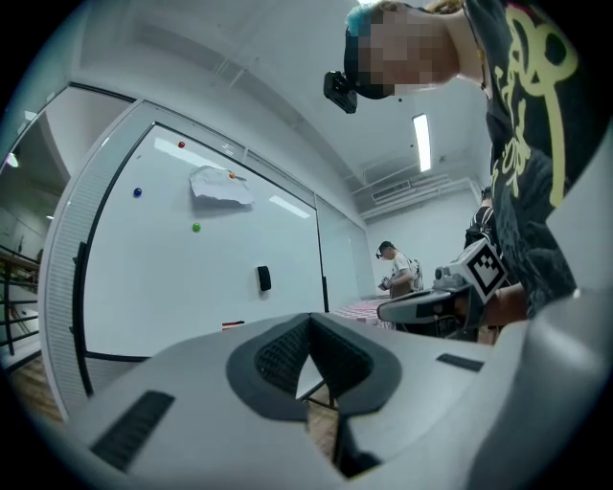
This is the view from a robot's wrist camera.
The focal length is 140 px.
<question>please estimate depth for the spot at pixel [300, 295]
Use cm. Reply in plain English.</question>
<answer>Roughly 77.0 cm from the viewpoint.</answer>
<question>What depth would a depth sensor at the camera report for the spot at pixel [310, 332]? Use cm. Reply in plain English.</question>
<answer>Somewhere near 9.6 cm.</answer>
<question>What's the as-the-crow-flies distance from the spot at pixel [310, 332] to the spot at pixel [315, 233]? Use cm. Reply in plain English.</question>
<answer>Around 95.9 cm, point to point.</answer>
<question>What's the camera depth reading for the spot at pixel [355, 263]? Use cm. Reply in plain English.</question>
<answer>The camera is 266.3 cm from the spot at pixel [355, 263].</answer>
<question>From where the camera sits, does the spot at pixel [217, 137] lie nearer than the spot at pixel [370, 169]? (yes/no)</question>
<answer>yes</answer>
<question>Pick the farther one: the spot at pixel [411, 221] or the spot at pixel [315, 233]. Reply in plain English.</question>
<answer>Looks like the spot at pixel [411, 221].</answer>
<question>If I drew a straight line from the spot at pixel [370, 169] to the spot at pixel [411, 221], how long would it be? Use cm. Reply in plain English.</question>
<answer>My estimate is 160.4 cm.</answer>
